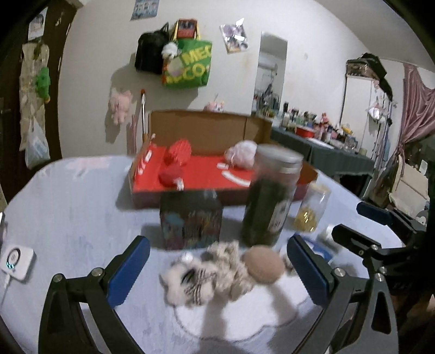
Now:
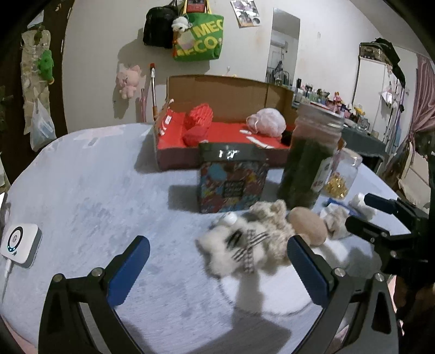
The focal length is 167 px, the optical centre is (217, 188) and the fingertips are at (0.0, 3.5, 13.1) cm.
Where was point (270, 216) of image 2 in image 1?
[222, 257]
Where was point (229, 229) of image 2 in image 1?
[185, 267]
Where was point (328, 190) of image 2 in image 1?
[295, 224]
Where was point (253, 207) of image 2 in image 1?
[210, 247]
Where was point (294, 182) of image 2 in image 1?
[253, 223]
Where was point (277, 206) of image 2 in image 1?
[230, 247]
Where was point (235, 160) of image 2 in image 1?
[191, 209]
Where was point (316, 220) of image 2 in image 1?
[272, 259]
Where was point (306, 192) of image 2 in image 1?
[263, 232]
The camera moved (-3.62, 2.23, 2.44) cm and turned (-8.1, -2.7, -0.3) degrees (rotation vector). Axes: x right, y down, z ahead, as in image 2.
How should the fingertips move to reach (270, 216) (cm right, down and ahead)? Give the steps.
Same point in image 1: (222, 257)
Lens distortion: small
Corrected for the turn = (222, 257) rotated by (8.1, 2.7, 0.3) degrees = (229, 231)
Shift in x = 229 - 270 = -41 px
Pixels from centre = 229 - 217 = 12 px
Depth = (focal length * move right - pixels from centre * move ahead) / shift = (167 * (-3.62) - 12 * 2.44) / (-41) = (-604.54 - 29.28) / (-41) = -633.82 / (-41) = 15.5 cm
Right of the camera ~ 5.1 cm
Down from the camera ~ 2.7 cm
From the fingertips = (right, down, depth) - fingertips = (5.1, 2.7, 15.5) - (0.0, 3.5, 13.1) = (5.1, -0.8, 2.4) cm
Between the fingers? no
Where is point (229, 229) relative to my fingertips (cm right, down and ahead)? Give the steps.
Same point in image 1: (185, 267)
Lens distortion: too large to triangulate
Depth ~ 14.3 cm
Right of the camera = (x - centre x) * depth / focal length = (229 - 217) * 14.3 / 167 = 1.0 cm
Down from the camera = (y - centre y) * depth / focal length = (229 - 188) * 14.3 / 167 = 3.5 cm
From the fingertips = (right, down, depth) - fingertips = (1.0, 3.5, 14.3) - (0.0, 3.5, 13.1) = (1.0, 0.0, 1.2) cm
Between the fingers? maybe
